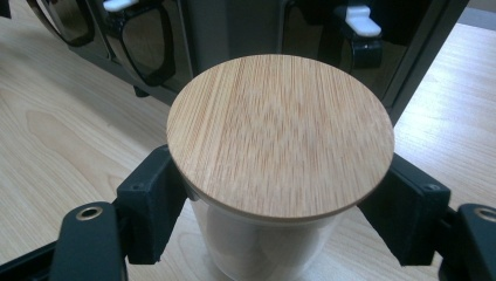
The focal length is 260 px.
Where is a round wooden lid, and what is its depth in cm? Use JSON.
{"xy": [281, 137], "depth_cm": 7.3}
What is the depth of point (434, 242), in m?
0.068
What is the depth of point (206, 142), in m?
0.072
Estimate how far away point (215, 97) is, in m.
0.083
